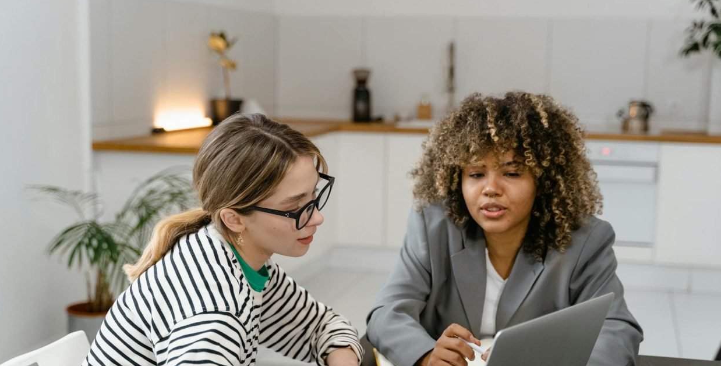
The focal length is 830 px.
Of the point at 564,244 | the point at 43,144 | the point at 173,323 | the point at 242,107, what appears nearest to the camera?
the point at 173,323

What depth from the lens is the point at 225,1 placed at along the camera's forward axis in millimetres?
4657

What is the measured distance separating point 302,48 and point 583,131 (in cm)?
386

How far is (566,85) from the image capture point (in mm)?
5013

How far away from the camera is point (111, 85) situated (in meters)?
3.59

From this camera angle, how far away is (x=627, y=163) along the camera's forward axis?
174 inches

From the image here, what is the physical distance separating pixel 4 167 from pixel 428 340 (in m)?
2.17

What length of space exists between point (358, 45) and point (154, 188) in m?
2.23

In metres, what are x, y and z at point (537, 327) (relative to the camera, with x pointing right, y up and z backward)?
(0.22, -0.18, -1.02)

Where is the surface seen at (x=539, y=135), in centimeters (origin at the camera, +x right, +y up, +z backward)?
(35, 9, -162)

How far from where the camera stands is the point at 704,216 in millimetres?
4394

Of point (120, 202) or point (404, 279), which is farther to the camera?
point (120, 202)

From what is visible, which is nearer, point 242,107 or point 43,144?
point 43,144

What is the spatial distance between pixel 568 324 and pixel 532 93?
0.73 meters

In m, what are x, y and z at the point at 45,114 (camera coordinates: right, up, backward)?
(-1.24, 0.27, -3.26)

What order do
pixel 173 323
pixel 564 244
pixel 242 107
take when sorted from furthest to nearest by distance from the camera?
pixel 242 107, pixel 564 244, pixel 173 323

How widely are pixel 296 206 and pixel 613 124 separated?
4.08 meters

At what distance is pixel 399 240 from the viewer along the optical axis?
483cm

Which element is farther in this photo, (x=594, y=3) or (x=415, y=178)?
(x=594, y=3)

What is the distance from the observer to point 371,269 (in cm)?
495

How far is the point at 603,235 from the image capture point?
1.64m

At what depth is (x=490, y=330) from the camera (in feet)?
5.46

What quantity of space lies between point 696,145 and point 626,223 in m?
0.55
